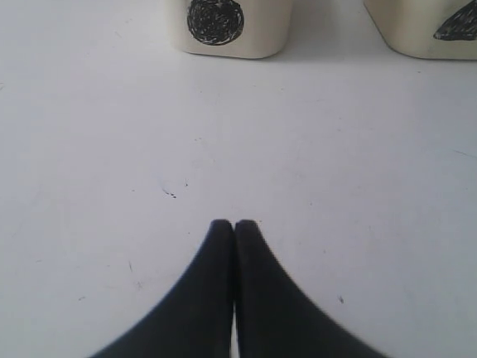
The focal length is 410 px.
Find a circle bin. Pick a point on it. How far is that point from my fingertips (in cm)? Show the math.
Where the fingertips would meet: pixel (233, 249), depth ≈ 12.0 cm
Circle bin: pixel (228, 7), depth ≈ 45.2 cm
Ahead = object depth - fingertip depth = 45.2 - 12.0 = 33.2 cm
Right of the fingertips ≈ -0.1 cm
Down from the fingertips ≈ -17.9 cm
Distance = sqrt(ahead^2 + right^2 + down^2) = sqrt(33.2^2 + (-0.1)^2 + (-17.9)^2) = 37.7 cm
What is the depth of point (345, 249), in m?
0.290
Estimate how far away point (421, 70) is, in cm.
49.4
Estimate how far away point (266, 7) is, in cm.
45.5
